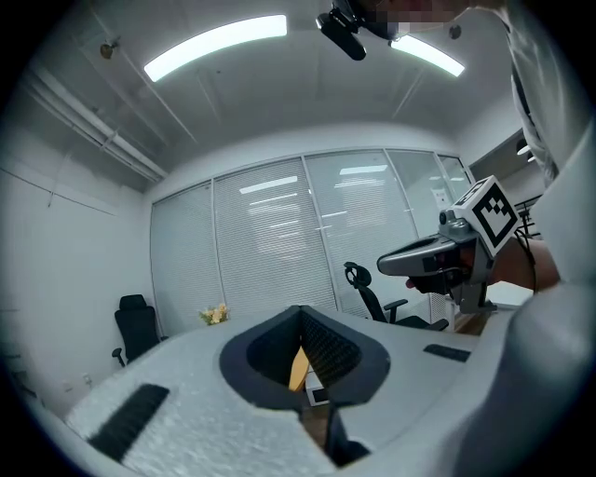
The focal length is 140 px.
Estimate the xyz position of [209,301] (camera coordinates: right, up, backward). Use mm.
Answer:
(-946, -677, -1282)

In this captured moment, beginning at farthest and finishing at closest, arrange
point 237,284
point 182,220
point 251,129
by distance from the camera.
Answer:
1. point 251,129
2. point 182,220
3. point 237,284

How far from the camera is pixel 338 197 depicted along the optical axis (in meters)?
1.425

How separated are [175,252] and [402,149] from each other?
3276 millimetres

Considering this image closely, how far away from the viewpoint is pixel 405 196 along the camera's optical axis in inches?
55.35

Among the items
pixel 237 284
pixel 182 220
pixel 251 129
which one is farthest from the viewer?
pixel 251 129

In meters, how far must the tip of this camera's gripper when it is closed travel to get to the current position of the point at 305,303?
1.284

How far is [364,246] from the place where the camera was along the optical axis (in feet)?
4.396

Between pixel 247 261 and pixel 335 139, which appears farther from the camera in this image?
pixel 335 139

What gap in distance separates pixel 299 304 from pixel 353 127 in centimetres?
233.7

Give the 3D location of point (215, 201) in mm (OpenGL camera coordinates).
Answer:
(-942, 419, -1453)

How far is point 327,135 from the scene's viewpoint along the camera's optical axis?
61.60 inches

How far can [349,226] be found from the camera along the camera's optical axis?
4.505ft

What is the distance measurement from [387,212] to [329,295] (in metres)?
1.094

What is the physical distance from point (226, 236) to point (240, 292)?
1.946ft

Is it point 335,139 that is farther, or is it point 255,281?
point 335,139

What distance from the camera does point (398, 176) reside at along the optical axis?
4.741 ft

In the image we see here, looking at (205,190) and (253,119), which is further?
(253,119)

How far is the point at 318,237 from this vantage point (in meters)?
1.360

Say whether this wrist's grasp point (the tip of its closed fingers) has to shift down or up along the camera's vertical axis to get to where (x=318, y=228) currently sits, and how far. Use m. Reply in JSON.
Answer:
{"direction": "up", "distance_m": 0.147}

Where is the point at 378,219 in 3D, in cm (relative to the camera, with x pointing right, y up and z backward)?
(86.7, 20.2, -138.2)

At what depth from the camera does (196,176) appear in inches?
60.01

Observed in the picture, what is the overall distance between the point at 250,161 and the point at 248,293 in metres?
1.494

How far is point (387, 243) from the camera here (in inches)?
52.72

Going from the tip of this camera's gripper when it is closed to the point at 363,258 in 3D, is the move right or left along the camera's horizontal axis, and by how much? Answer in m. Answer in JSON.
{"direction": "right", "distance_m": 0.650}

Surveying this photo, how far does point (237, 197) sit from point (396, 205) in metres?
1.797

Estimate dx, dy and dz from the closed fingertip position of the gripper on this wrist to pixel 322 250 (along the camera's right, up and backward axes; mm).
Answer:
(232, -63, -1229)
